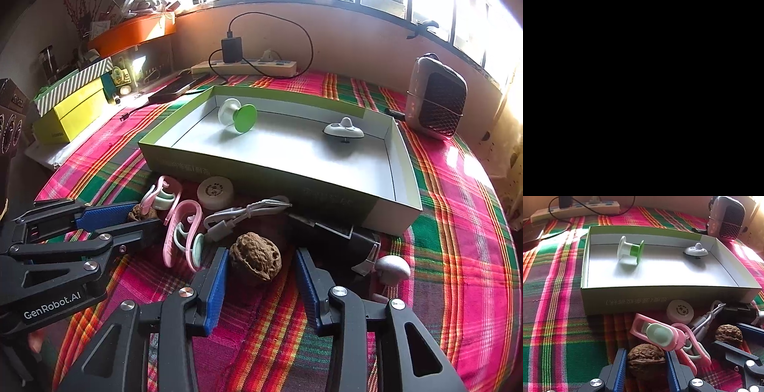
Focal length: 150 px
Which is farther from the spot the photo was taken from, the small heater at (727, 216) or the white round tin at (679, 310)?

the small heater

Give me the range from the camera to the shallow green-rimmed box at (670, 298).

15 centimetres

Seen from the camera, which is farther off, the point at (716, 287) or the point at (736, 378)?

the point at (716, 287)

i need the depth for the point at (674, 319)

14 centimetres

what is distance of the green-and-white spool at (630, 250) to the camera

20 centimetres

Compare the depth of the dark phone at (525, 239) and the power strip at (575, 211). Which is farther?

the power strip

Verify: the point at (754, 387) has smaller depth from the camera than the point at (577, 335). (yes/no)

yes

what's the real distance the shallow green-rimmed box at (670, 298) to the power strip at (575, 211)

36 centimetres

